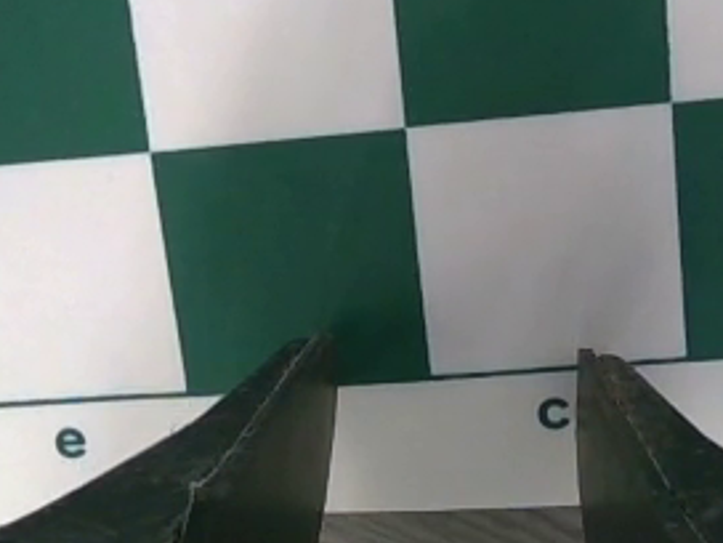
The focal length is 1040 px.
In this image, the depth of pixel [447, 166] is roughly fifteen centimetres.
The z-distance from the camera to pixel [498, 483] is fifteen centimetres.
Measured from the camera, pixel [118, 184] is sixteen centimetres away.
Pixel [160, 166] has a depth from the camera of fifteen centimetres.
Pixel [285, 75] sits fifteen centimetres from the camera.
